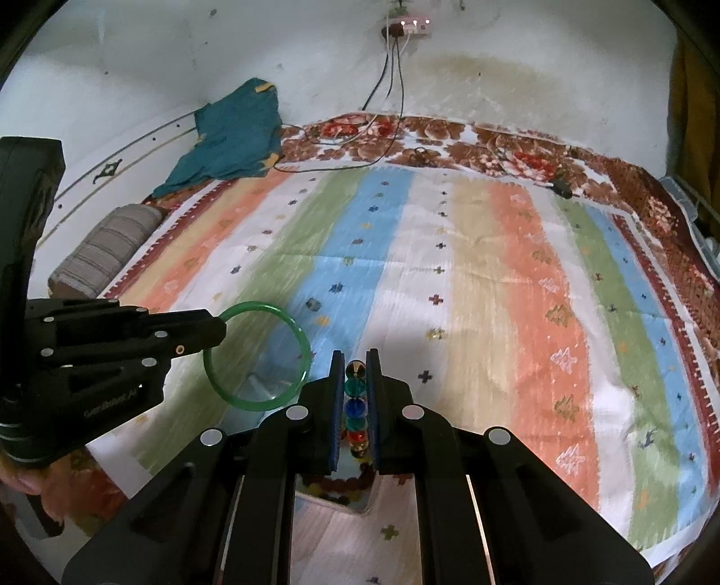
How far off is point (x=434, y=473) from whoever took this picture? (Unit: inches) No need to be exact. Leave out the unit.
2
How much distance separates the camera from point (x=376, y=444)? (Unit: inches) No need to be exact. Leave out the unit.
3
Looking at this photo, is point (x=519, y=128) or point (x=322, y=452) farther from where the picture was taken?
point (x=519, y=128)
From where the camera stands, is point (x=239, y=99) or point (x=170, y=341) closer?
point (x=170, y=341)
